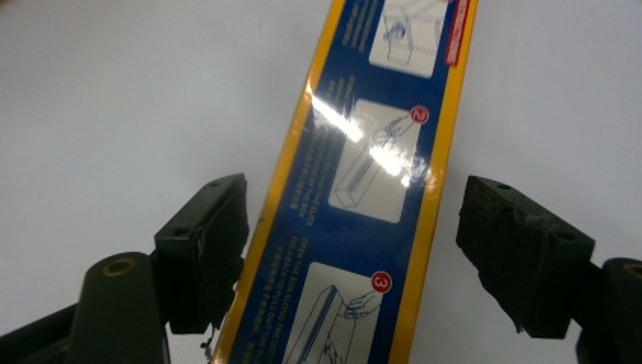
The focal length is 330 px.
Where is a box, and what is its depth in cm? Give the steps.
Location: (326, 305)
Edges: (277, 167), (438, 200)
Apparent span = sqrt((438 - 277)^2 + (200 - 167)^2) = 164 px
Real span: about 4.9 cm
Depth = focal length * real span / apparent span = 330 * 4.9 / 164 = 9.9 cm
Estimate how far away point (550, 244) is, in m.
0.07
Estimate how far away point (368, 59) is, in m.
0.11
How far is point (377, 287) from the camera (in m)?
0.09
